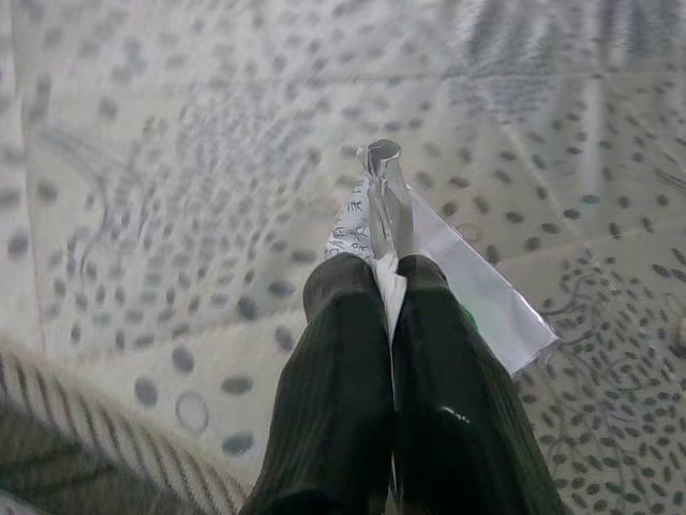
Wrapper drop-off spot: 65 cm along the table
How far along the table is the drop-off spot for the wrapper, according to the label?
The label puts the drop-off spot at 65 cm along the table.
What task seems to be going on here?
The gripper seems to be picking up or putting down a crumpled wrapper or piece of paper.
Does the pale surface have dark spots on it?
Yes, the pale surface is covered in dark spots.
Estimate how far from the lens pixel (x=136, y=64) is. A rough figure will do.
0.17 m
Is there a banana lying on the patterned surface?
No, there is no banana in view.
